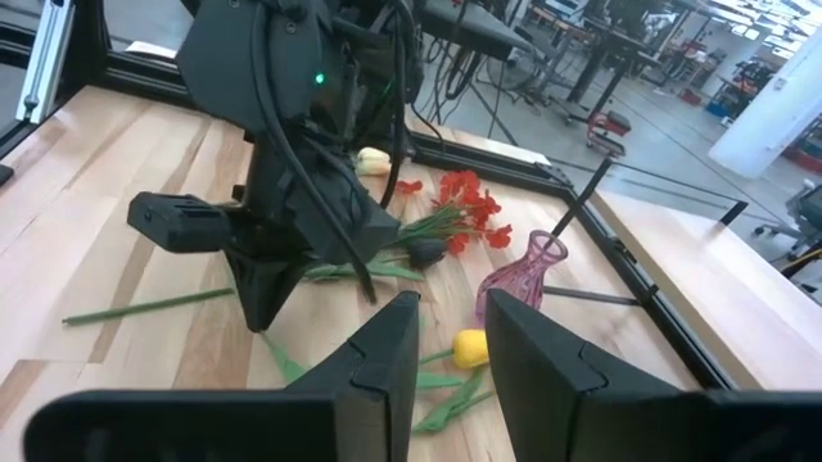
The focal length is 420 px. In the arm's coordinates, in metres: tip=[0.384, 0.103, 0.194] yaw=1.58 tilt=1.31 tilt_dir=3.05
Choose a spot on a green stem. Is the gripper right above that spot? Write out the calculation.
Green stem: at (107, 315)
Going straight down, the gripper lands: below the picture
Error right in the picture ≈ -0.160 m
Error up in the picture ≈ 0.124 m
Picture right, in the arm's axes = (cos(yaw), sin(yaw)) = (cos(1.58), sin(1.58)) = (-0.009, 1.000)
Picture up, in the arm's axes = (-sin(yaw), cos(yaw)) = (-1.000, -0.009)
Move = error right * picture right + error up * picture up = -0.160 * (-0.009, 1.000) + 0.124 * (-1.000, -0.009) = (-0.123, -0.161) m
New position = tip + move = (0.384, 0.103) + (-0.123, -0.161) = (0.261, -0.058) m
Distance to move = sqrt((-0.123)^2 + (-0.161)^2) = 0.203 m
Lined up (within 0.02 m)? 0.203 >= 0.02, so no
